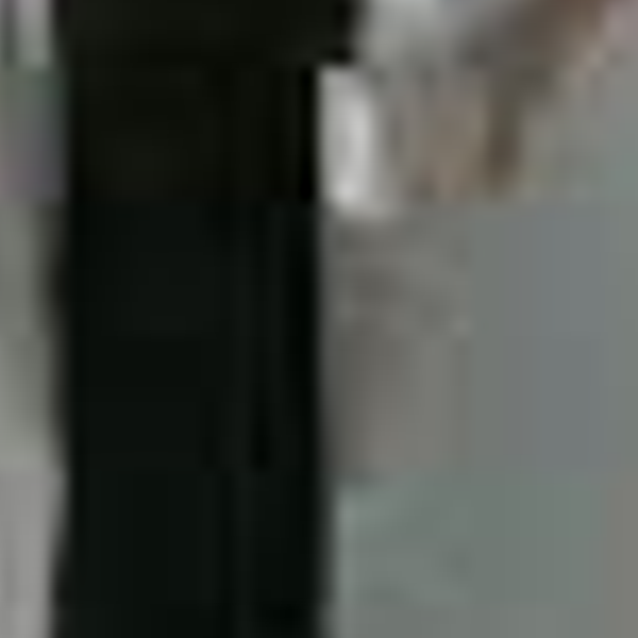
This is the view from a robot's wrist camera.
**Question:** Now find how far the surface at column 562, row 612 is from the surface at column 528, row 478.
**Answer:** ~22 mm

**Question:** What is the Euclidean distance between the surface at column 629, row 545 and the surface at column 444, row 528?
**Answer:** ~27 mm

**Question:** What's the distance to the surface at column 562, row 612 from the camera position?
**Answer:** ~263 mm

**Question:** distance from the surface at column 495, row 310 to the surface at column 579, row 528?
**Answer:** ~35 mm

